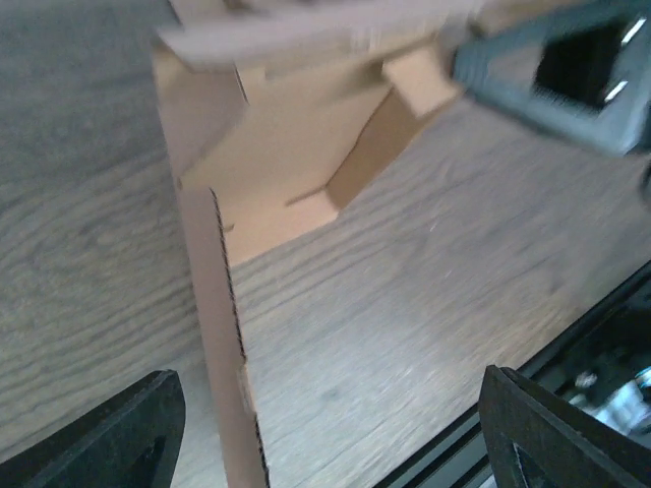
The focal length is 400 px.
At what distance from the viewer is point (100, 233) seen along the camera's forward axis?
0.998 feet

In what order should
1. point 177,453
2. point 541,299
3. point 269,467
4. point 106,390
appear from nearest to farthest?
point 177,453
point 106,390
point 269,467
point 541,299

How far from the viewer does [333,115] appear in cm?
21.2

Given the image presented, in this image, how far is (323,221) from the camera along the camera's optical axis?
36.1cm

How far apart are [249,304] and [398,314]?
0.454ft

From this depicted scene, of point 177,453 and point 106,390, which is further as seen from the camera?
point 106,390

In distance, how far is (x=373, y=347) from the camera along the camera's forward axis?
1.188 ft

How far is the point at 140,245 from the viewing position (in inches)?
12.29

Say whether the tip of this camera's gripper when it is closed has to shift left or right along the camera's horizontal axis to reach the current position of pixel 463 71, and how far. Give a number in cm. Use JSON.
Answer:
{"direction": "right", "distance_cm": 5.7}

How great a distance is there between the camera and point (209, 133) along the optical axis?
0.140 m

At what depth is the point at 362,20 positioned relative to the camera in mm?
141

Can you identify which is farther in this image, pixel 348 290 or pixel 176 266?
pixel 348 290

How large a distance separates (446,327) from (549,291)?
0.141 m

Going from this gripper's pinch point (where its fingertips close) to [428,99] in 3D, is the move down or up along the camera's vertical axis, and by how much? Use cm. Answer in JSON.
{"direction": "up", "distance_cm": 10.0}

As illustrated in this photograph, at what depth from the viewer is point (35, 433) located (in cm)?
27.3

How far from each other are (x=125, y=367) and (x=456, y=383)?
0.957ft

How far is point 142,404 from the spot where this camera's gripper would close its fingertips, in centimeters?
4.2

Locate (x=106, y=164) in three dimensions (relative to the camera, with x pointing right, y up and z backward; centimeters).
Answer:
(-17.7, 6.6, -31.3)

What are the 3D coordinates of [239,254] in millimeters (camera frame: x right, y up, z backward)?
(-75, -6, -334)

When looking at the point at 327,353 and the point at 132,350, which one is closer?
the point at 132,350

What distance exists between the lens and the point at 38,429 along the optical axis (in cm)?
27.4

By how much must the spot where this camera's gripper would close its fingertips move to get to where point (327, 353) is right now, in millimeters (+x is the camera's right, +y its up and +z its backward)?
(-3, -57, -252)

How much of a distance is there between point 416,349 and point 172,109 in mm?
308

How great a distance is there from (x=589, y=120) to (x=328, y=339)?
253 millimetres

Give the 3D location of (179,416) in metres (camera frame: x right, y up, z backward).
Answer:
(-0.035, -0.040, -0.093)

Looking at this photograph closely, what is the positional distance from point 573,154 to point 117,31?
0.501 metres

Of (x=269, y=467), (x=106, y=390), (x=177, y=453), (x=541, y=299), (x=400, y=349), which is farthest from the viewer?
(x=541, y=299)
